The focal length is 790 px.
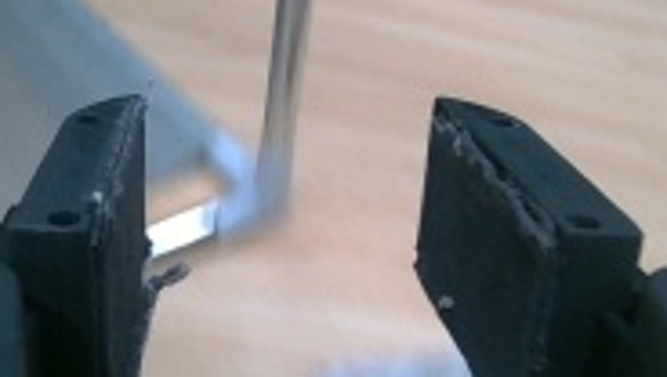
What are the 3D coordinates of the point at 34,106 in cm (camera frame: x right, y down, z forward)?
(-11.1, -3.0, 27.7)

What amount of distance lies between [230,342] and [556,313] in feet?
0.49

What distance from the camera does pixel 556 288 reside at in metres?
0.08

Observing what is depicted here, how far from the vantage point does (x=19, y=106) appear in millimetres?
276

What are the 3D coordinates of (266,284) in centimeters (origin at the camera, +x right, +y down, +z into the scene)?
(-2.1, 2.8, 23.4)

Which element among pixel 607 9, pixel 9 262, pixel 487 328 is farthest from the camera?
pixel 607 9

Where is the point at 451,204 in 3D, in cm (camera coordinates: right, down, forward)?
(1.4, 0.2, 10.0)

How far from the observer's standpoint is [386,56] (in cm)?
33.7

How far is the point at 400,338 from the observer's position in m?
0.23

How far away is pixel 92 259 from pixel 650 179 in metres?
0.26

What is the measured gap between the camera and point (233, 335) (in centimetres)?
21.8

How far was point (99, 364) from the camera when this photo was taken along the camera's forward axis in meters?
0.07

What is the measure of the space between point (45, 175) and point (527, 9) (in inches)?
13.30

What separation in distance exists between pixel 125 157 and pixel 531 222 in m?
0.04

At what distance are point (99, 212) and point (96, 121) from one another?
0.86 inches

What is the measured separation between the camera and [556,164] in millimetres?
91

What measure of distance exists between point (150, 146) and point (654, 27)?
0.811 feet

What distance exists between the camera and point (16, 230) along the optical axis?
0.07m

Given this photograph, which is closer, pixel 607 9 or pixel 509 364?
pixel 509 364

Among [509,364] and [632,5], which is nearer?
[509,364]

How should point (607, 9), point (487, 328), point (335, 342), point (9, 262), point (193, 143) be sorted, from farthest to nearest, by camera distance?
point (607, 9), point (193, 143), point (335, 342), point (487, 328), point (9, 262)

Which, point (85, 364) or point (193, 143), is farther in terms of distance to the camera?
point (193, 143)

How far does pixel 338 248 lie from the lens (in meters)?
0.25
